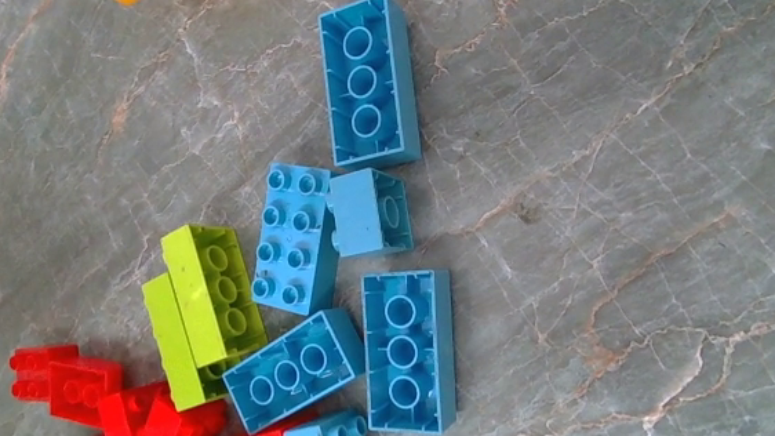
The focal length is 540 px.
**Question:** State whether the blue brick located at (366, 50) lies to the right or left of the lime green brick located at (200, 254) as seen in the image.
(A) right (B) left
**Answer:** A

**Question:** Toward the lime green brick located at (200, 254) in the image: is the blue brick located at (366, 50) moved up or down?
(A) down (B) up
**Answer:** A

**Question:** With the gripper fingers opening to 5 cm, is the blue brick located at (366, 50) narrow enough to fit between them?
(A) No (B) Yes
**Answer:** B

